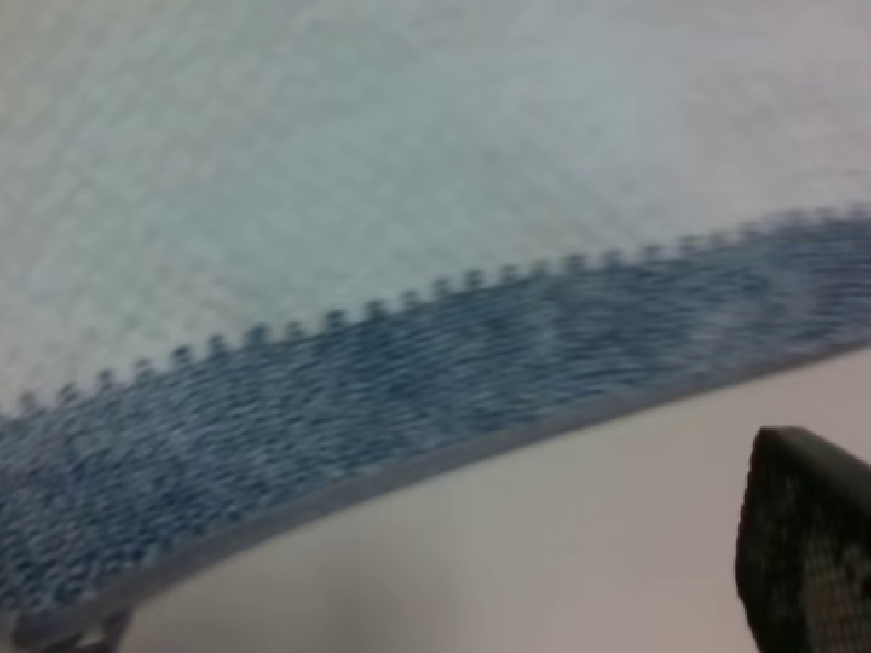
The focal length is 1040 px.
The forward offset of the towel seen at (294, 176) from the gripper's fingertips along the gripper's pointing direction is 11 cm.
